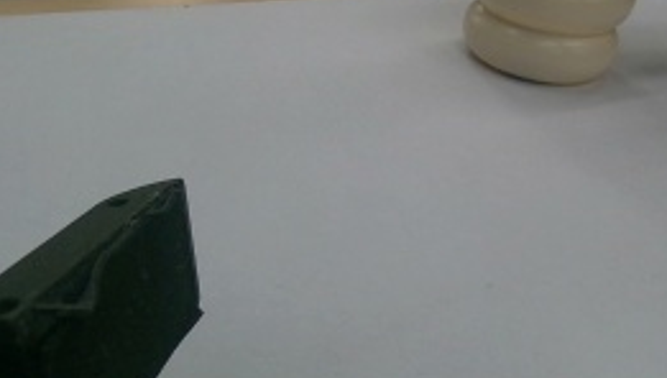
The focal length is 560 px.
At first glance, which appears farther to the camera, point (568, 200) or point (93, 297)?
point (568, 200)

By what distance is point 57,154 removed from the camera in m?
0.25

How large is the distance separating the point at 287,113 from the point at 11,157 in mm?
120

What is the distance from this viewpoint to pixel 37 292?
65 mm

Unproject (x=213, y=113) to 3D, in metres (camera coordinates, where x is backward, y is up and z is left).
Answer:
(-0.288, 0.038, 0.058)

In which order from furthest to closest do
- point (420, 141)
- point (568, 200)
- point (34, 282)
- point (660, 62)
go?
point (660, 62)
point (420, 141)
point (568, 200)
point (34, 282)

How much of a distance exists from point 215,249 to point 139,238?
128 mm

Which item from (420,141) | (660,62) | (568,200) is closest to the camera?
(568,200)

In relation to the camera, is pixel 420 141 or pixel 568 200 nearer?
pixel 568 200

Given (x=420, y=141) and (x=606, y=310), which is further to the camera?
(x=420, y=141)

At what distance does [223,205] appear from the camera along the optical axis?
0.23m

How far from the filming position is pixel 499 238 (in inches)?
8.51

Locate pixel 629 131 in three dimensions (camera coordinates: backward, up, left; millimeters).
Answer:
(-294, 33, -168)

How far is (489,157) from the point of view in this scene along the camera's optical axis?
0.27 meters

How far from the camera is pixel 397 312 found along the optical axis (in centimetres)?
18.4

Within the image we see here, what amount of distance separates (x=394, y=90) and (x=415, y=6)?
0.16 meters

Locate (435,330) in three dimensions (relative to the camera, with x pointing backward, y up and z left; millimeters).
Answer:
(-178, -46, -34)

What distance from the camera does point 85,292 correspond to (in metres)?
0.07

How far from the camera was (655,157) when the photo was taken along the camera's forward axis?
27.3 cm

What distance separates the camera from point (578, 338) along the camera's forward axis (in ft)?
0.58

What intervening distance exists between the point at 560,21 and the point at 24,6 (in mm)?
379

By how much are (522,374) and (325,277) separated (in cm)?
7.3

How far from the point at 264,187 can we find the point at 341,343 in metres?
0.09
